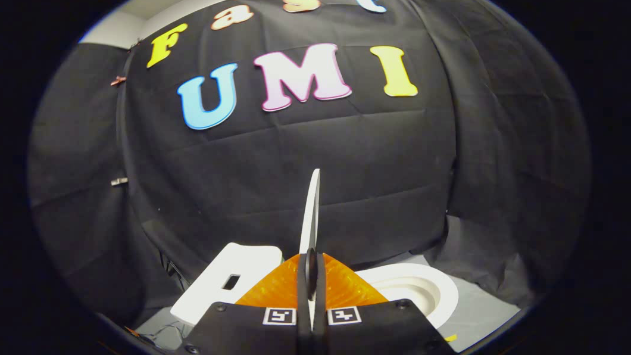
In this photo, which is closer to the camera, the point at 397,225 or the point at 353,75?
the point at 353,75

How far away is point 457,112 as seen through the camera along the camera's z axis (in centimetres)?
69.9

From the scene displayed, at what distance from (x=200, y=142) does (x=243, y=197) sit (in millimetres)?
341

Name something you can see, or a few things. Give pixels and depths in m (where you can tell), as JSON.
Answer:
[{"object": "seat", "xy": [421, 291], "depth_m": 0.384}, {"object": "pale floor", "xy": [486, 311]}, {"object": "white tank", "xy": [227, 282], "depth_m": 0.346}, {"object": "lid", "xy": [312, 211]}]

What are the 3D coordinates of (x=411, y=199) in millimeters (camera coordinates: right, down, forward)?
(427, 111, 790)

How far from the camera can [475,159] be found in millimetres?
687

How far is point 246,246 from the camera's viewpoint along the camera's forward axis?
0.500 metres

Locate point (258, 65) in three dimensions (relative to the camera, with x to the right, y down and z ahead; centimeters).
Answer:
(-24.3, -54.5, 67.6)

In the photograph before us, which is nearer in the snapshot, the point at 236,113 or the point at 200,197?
the point at 236,113

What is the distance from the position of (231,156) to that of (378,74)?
28.60 inches

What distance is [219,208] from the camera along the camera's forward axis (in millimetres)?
791

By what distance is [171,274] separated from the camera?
0.876 m

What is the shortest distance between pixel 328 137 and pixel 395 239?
62.9 cm

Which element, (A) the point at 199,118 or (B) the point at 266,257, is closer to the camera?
(B) the point at 266,257

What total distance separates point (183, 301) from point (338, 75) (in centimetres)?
93.8

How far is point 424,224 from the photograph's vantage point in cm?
84.0

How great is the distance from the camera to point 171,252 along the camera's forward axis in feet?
2.808

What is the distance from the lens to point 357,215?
79.4 cm
